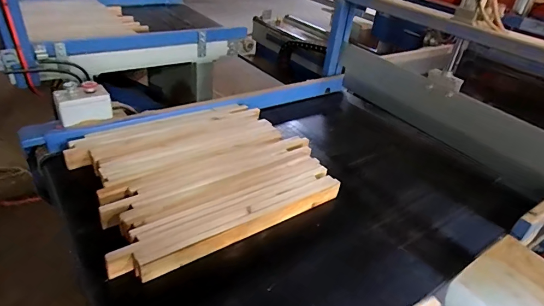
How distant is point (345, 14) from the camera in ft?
4.57

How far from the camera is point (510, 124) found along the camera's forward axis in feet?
3.44

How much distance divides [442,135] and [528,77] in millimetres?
1121

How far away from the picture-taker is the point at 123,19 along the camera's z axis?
2051 mm

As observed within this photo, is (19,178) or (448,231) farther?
(19,178)

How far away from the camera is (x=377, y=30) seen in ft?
8.21

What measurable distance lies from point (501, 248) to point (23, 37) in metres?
1.69

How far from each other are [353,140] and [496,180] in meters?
0.43

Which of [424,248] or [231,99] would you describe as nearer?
[424,248]

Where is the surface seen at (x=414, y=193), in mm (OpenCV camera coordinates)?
(392, 111, 1002)

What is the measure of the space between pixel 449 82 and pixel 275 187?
2.198 feet

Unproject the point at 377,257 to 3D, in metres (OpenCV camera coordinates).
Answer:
(0.229, 0.226, 0.788)

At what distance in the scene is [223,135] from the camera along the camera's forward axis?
1033 millimetres

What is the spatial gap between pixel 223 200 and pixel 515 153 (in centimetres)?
84.5

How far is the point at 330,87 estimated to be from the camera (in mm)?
1482

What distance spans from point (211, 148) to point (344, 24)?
0.79 m

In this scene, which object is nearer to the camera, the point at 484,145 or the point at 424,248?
the point at 424,248

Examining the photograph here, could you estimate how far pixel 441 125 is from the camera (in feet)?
3.83

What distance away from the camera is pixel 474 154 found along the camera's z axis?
112.2 centimetres

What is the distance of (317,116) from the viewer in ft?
4.28

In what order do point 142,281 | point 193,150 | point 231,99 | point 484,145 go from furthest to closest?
point 231,99 > point 484,145 > point 193,150 > point 142,281

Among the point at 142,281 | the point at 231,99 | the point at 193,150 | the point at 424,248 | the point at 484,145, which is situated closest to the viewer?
the point at 142,281

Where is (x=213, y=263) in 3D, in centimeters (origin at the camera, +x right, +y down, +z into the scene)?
(-11.6, 21.7, 71.8)
